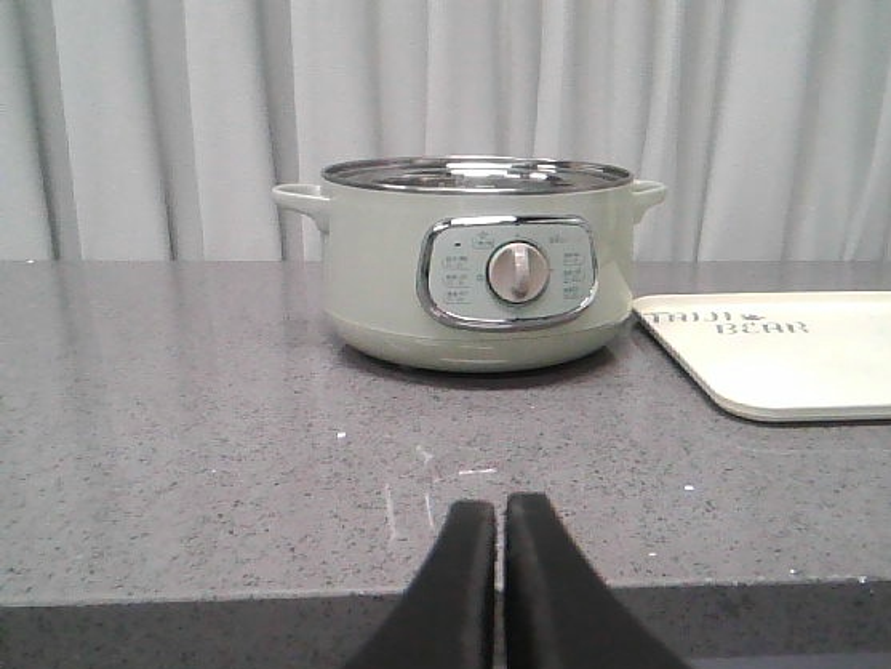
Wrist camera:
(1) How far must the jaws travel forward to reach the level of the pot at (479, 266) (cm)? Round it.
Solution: 39 centimetres
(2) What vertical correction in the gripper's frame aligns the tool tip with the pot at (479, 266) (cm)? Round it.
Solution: down by 7 centimetres
